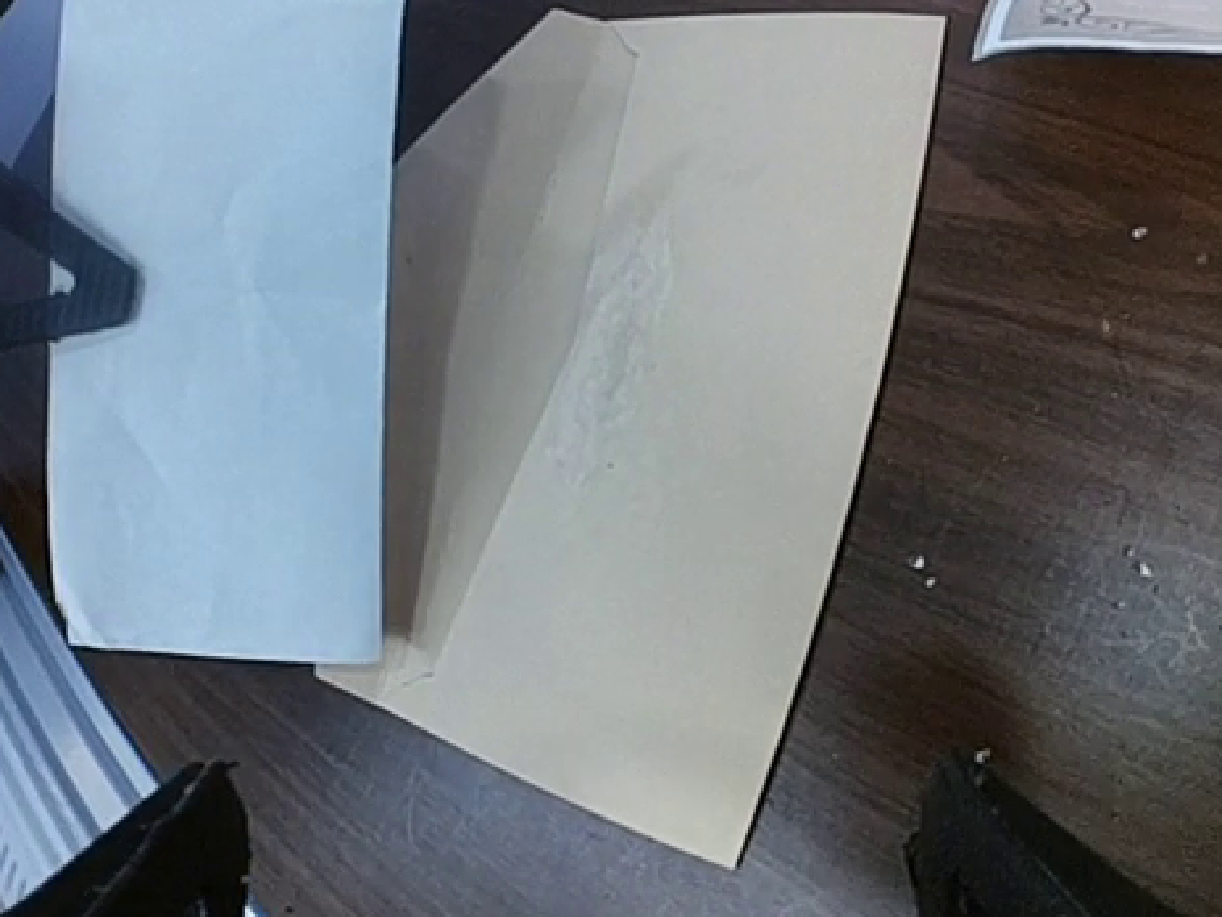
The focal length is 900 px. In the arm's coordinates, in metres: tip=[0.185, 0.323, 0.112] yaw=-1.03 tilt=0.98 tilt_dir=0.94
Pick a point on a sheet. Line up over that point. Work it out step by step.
Sheet: at (227, 48)
Going straight down, the gripper lands at: (822, 781)
Offset right in the picture ≈ -0.089 m
Offset up in the picture ≈ 0.162 m
Picture right, in the arm's axes = (cos(yaw), sin(yaw)) = (cos(-1.03), sin(-1.03)) = (0.515, -0.857)
Picture up, in the arm's axes = (-sin(yaw), cos(yaw)) = (0.857, 0.515)
Move = offset right × picture right + offset up × picture up = -0.089 × (0.515, -0.857) + 0.162 × (0.857, 0.515) = (0.093, 0.160) m
New position = tip + move = (0.185, 0.323) + (0.093, 0.160) = (0.278, 0.483) m
Length of the move = √(0.093² + 0.160²) = 0.185 m
Lined up to begin with (within 0.02 m)? 0.185 ≥ 0.02, so no
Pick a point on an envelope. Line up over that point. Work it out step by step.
Envelope: at (654, 220)
Going straight down, the gripper lands at: (822, 781)
Offset right in the picture ≈ -0.028 m
Offset up in the picture ≈ 0.145 m
Picture right, in the arm's axes = (cos(yaw), sin(yaw)) = (cos(-1.03), sin(-1.03)) = (0.515, -0.857)
Picture up, in the arm's axes = (-sin(yaw), cos(yaw)) = (0.857, 0.515)
Move = offset right × picture right + offset up × picture up = -0.028 × (0.515, -0.857) + 0.145 × (0.857, 0.515) = (0.110, 0.099) m
New position = tip + move = (0.185, 0.323) + (0.110, 0.099) = (0.295, 0.422) m
Length of the move = √(0.110² + 0.099²) = 0.148 m
Lined up to begin with (within 0.02 m)? 0.148 ≥ 0.02, so no
